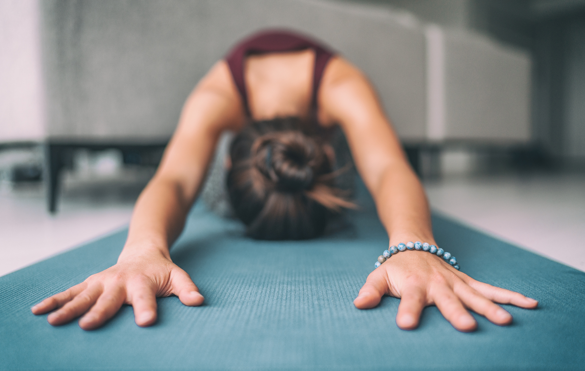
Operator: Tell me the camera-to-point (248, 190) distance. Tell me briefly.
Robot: I'd say 56.9 centimetres.
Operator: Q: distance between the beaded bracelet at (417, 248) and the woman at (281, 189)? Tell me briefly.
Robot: About 21.8 centimetres, straight-line.
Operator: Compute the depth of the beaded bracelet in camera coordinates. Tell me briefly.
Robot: It's roughly 38.8 centimetres from the lens.
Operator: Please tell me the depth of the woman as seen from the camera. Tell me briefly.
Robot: Close to 55.3 centimetres.
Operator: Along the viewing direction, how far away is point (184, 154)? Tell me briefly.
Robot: Close to 57.3 centimetres.
